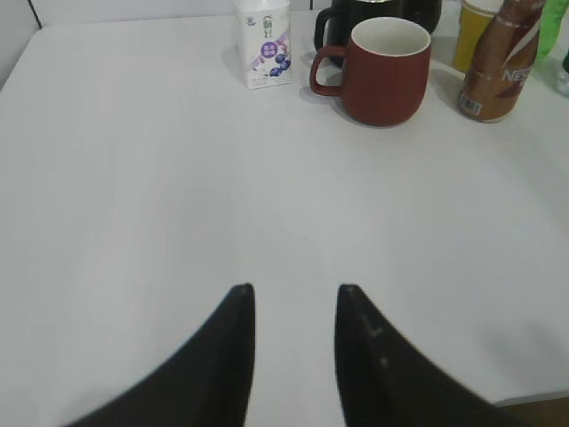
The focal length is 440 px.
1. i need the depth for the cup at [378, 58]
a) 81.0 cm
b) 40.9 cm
b
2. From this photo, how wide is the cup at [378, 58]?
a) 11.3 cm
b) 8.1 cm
a
